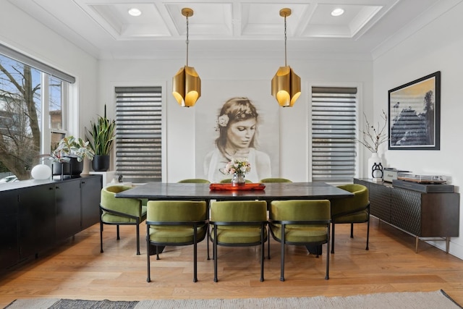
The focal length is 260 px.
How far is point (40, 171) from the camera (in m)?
3.38
